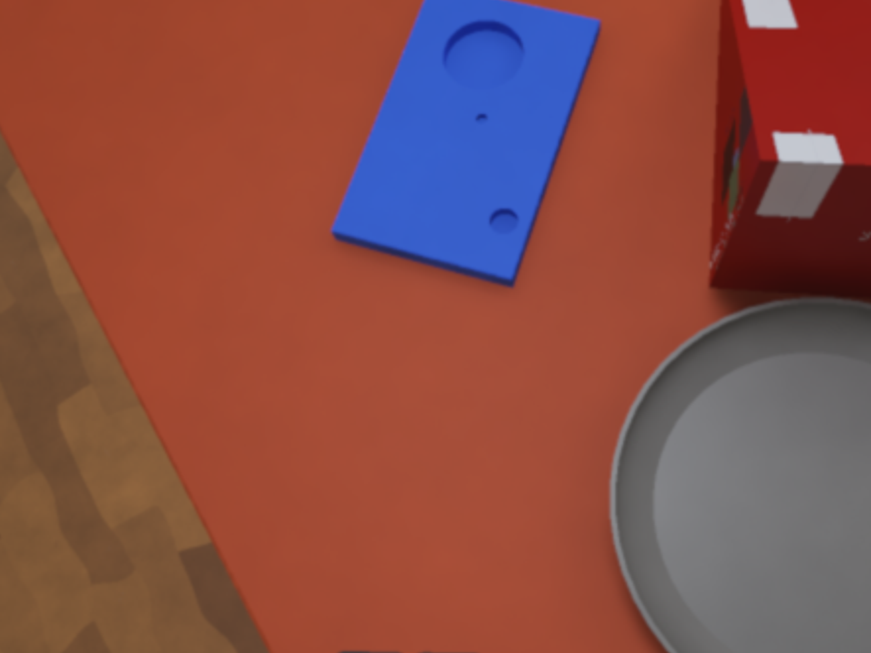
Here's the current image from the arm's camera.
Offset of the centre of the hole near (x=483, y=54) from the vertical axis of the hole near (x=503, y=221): 8.1 centimetres
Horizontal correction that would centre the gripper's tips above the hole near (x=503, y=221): 17.0 centimetres
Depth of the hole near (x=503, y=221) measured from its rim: 0.5 centimetres
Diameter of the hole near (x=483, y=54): 3.6 centimetres
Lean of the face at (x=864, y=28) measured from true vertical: 58°
